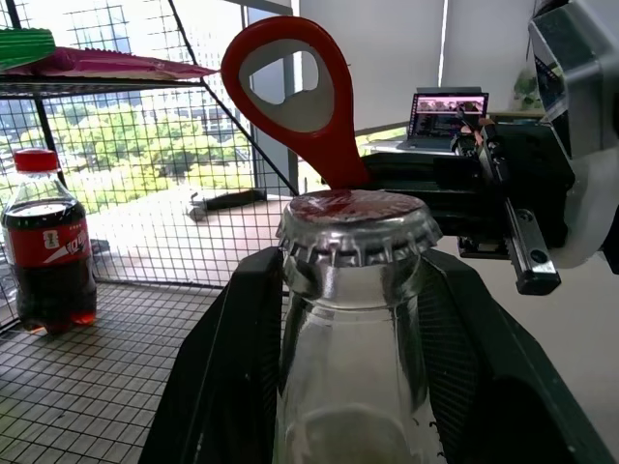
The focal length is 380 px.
**Find the depth of the spot at 180,292. (Unit: cm) Leave out the unit.**
38

**Q: distance between the spot at 282,447 and the spot at 418,333 (cm)? Leave out the unit.**
4

**Distance of the spot at 573,146 from the lens (cm)? Leave out the unit.**
12

**Determine the distance from the spot at 573,146 to the spot at 358,213. (Unit: cm) Leave out the unit.**
9

**Can you tell me whether the spot at 282,447 or the spot at 353,236 is closer to the camera?**
spot at 353,236

